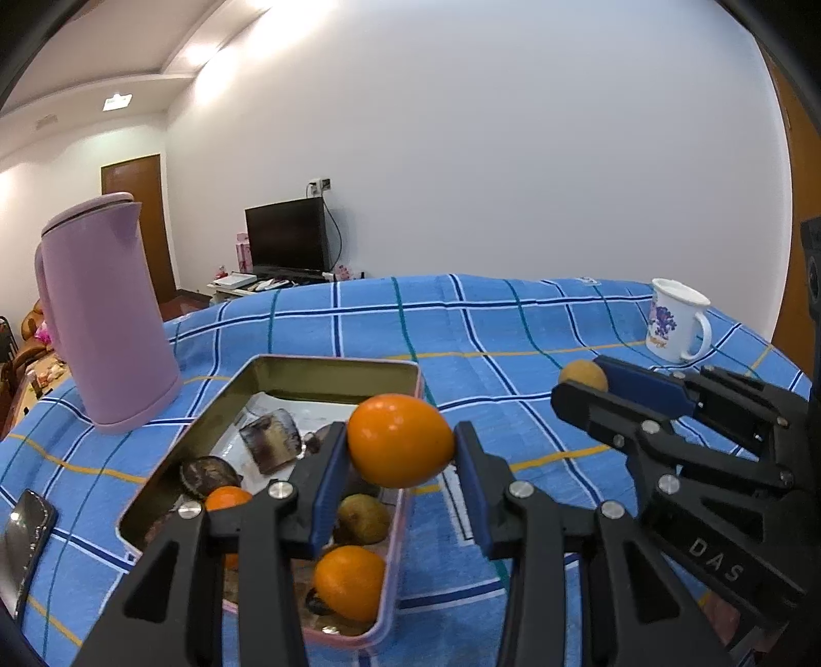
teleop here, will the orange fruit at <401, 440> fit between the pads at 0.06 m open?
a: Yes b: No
a

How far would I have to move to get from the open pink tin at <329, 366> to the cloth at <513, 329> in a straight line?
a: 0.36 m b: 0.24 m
b

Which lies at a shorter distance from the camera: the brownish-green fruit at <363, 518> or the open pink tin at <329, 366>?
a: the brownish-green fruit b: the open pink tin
a

